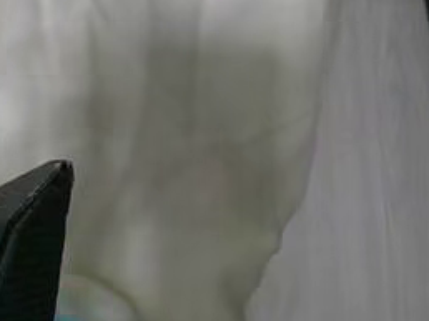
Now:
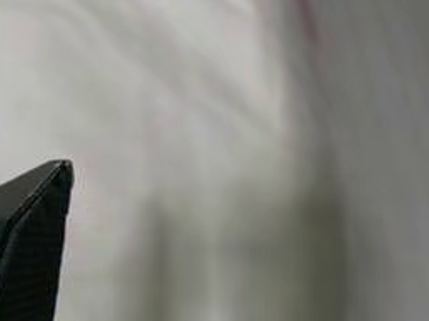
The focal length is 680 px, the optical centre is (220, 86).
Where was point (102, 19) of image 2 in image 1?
out of view
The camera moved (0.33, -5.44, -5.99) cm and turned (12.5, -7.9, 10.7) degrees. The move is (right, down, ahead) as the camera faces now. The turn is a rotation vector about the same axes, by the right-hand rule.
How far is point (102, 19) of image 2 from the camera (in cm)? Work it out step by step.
Same point in image 1: out of view, so can't triangulate
Depth by eye ≈ 24.6 cm
